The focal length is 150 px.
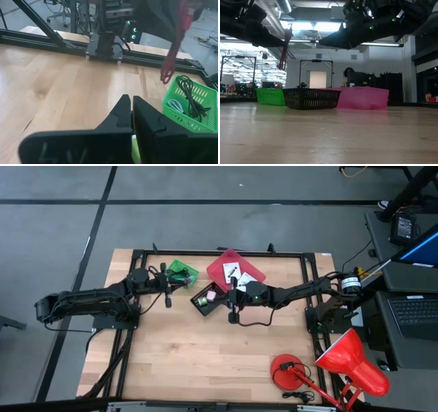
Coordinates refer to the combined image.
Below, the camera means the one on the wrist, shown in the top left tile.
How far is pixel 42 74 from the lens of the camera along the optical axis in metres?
0.409

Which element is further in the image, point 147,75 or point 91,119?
point 147,75

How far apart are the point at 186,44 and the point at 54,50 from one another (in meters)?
3.578

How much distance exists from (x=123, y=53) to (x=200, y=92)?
0.285 m

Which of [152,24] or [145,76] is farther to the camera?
[145,76]

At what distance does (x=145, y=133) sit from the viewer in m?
0.072

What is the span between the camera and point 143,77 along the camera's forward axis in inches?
18.30

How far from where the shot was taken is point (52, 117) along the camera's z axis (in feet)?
0.999

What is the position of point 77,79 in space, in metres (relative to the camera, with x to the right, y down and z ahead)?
(-0.085, -0.007, 0.413)

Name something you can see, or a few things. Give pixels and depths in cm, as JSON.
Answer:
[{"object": "green bin", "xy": [194, 104], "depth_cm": 34.5}]

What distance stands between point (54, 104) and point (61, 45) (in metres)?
0.240

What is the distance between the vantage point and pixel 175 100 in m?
0.375

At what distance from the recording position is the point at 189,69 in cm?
52.1

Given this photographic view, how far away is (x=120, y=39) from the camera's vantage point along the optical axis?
0.515 m

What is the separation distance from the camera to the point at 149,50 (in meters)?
0.622

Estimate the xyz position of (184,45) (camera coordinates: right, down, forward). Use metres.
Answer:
(1.765, -0.859, 3.304)

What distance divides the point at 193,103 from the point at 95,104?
236 millimetres

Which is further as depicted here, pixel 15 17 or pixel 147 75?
pixel 15 17
